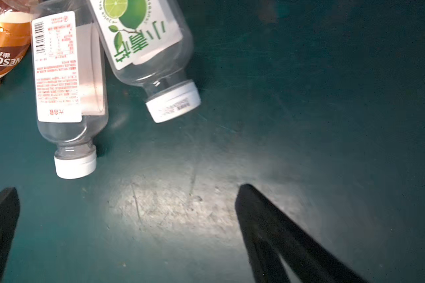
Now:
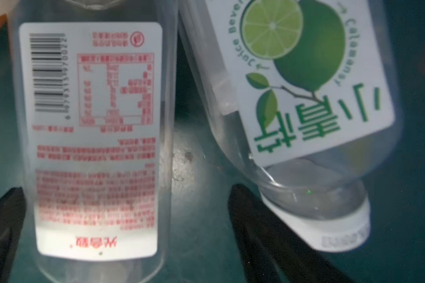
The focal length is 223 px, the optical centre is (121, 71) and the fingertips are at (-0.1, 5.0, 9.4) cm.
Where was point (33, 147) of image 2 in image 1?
[35, 69]
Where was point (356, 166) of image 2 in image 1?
[166, 65]
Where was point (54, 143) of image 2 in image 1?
[41, 66]
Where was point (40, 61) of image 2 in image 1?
[37, 33]
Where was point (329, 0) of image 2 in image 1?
out of view
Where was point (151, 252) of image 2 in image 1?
[79, 120]
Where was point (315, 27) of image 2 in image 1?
out of view
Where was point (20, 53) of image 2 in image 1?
[32, 32]
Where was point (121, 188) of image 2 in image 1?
[63, 84]
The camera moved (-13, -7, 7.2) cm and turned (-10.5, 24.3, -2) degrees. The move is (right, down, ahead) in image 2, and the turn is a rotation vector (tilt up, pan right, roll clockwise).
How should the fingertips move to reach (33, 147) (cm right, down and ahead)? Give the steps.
Match in image 1: (35, 69)
Lens distortion: small
With the camera's turn undone = (35, 69) rotated by (10.5, -24.3, 2) degrees = (-109, 13)
Disparity in x = -109 − 33 = -142 px
Pixels from centre = -109 − 121 = -230 px
Depth = (focal length × move right − pixels from centre × move ahead) ÷ disparity = (223 × (-13) − (-230) × 7.2) ÷ (-142) = (-2899 − (-1656)) ÷ (-142) = -1243 ÷ (-142) = 8.8 cm
Right of the camera ≈ -3.4 cm
Down from the camera ≈ 2.8 cm
From the fingertips = (right, down, depth) − fingertips = (-3.4, 2.8, 8.8) − (-0.1, 5.0, 9.4) = (-3.3, -2.2, -0.6) cm
Would closing now pinch that exact spot? no
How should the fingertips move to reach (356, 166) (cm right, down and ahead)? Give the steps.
Match in image 1: (166, 65)
Lens distortion: small
With the camera's turn undone = (166, 65) rotated by (10.5, -24.3, 2) degrees = (71, 23)
Disparity in x = 71 − 356 = -285 px
Pixels from centre = 71 − 121 = -50 px
Depth = (focal length × move right − pixels from centre × move ahead) ÷ disparity = (223 × (-13) − (-50) × 7.2) ÷ (-285) = (-2899 − (-360)) ÷ (-285) = -2539 ÷ (-285) = 8.9 cm
Right of the camera ≈ 9.4 cm
Down from the camera ≈ 3.6 cm
From the fingertips = (right, down, depth) − fingertips = (9.4, 3.6, 8.9) − (-0.1, 5.0, 9.4) = (9.5, -1.4, -0.5) cm
Would closing now pinch that exact spot? no
